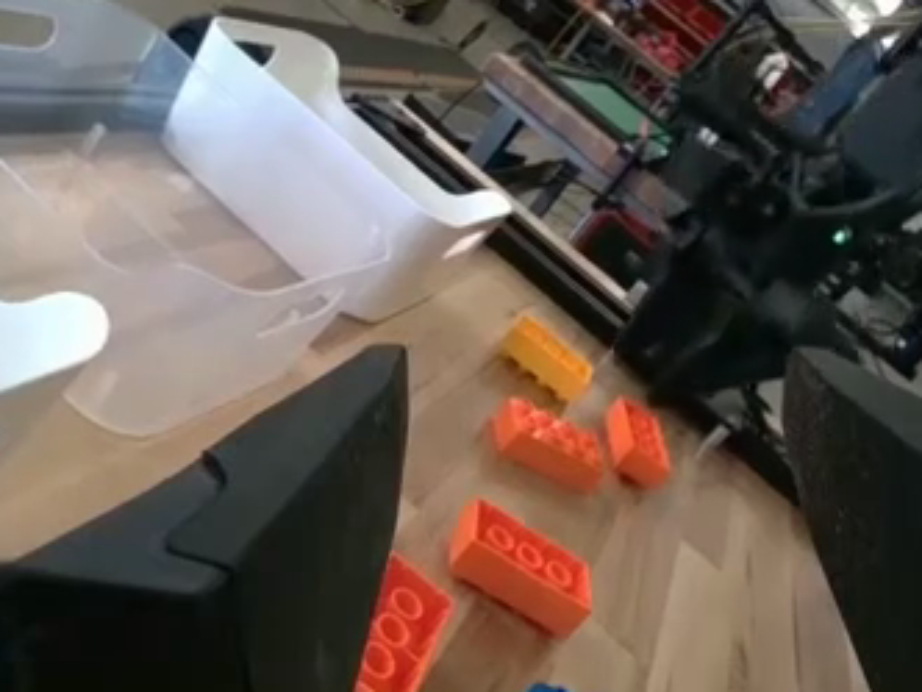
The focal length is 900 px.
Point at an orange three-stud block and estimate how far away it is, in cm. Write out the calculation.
Location: (509, 559)
Edges: (456, 529), (589, 610)
Span in pixels = √((589 - 456)² + (610 - 529)²) = 156 px
Physical span ≈ 6.8 cm
Depth = focal length · physical span / span in pixels = 900 · 6.8 / 156 = 39.2 cm
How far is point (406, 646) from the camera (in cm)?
30.7
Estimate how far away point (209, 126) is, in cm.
51.8
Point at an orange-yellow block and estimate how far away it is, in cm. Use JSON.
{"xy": [631, 426], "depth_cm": 59.5}
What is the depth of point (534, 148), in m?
2.202
